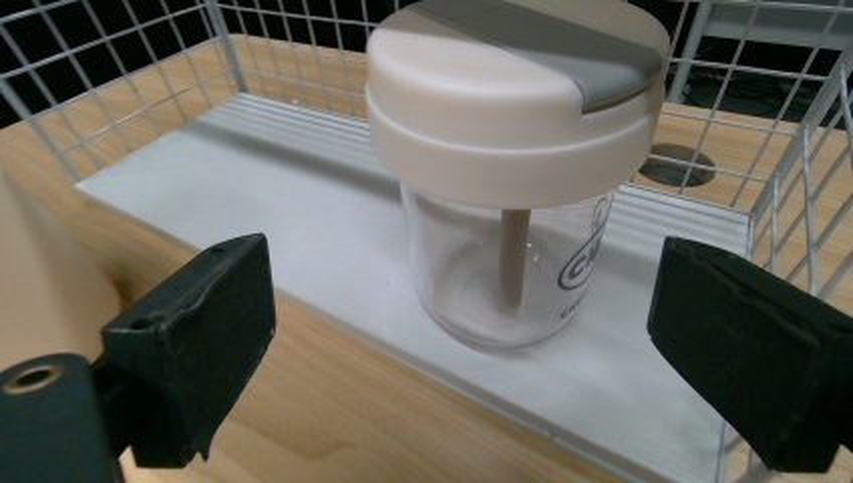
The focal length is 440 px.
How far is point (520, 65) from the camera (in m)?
0.099
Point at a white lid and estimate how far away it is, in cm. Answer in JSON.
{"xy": [516, 85], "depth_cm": 9.4}
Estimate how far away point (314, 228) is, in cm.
24.5
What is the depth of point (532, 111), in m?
0.094
